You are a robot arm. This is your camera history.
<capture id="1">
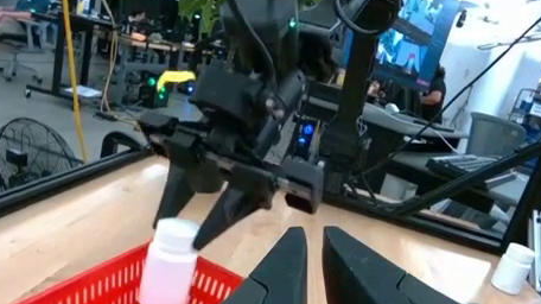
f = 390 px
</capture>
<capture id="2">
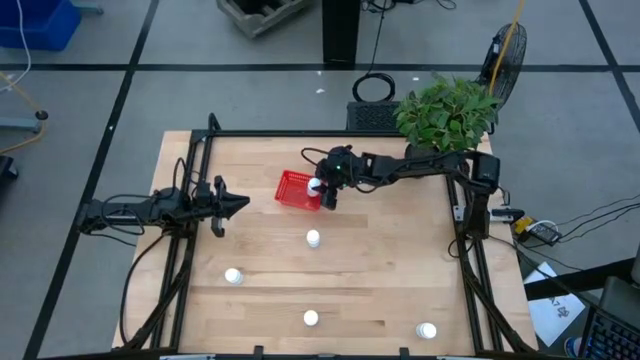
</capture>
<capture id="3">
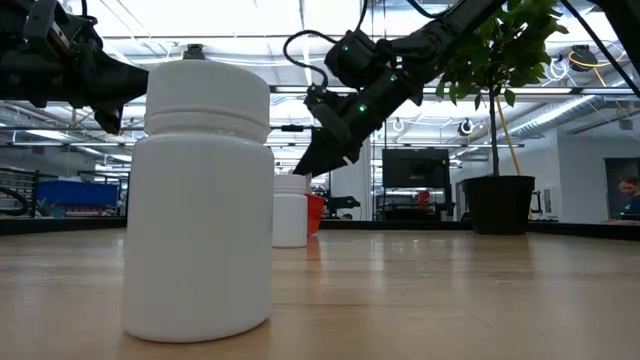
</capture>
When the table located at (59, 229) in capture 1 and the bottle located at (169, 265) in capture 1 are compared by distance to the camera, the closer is the bottle.
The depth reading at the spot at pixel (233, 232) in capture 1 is 551 mm.
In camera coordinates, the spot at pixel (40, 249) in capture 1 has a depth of 398 mm.
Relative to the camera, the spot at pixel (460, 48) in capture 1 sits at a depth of 3974 mm.
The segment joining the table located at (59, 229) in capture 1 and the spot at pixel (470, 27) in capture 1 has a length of 4468 mm.
